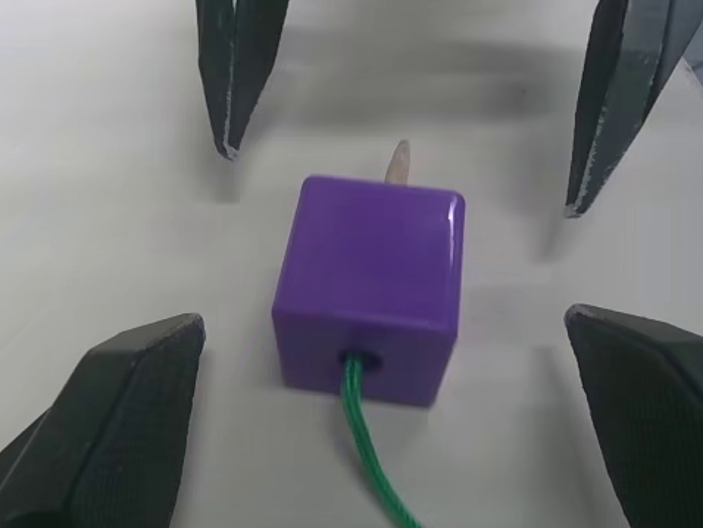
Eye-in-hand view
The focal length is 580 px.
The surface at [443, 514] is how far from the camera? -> It's 9.3 centimetres away.
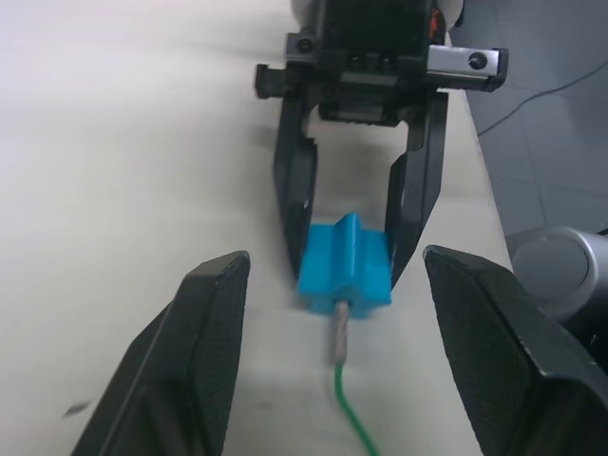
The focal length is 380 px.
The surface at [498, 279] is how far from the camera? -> It's 7.1 centimetres away.
